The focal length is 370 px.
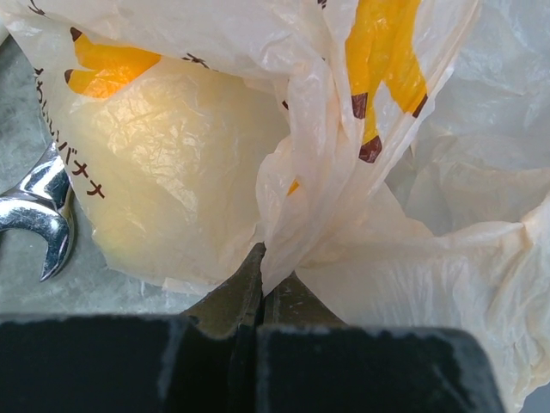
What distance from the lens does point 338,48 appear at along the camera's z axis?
0.10 meters

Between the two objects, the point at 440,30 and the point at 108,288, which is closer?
the point at 440,30

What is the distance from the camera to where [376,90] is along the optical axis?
0.10 meters

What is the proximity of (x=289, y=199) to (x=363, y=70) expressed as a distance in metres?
0.04

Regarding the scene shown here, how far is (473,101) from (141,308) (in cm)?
25.1

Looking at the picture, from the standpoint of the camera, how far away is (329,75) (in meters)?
0.10

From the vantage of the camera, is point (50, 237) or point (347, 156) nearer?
point (347, 156)

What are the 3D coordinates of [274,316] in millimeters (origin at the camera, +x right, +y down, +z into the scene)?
(0, 23, 79)

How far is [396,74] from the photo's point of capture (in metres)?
0.10

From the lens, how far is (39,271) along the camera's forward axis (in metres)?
0.21

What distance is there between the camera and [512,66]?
0.24m

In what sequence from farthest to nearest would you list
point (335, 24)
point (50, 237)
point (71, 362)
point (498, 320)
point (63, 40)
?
1. point (50, 237)
2. point (63, 40)
3. point (498, 320)
4. point (335, 24)
5. point (71, 362)

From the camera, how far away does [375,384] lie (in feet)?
0.10

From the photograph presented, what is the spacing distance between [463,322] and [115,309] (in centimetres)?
18.8

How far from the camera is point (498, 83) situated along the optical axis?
0.793ft

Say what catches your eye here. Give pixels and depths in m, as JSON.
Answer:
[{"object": "translucent peach-beige plastic bag", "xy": [481, 259], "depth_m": 0.131}, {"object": "wrench", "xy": [22, 219], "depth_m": 0.196}]

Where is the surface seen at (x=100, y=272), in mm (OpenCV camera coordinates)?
(-101, 38, 217)

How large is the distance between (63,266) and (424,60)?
0.20m
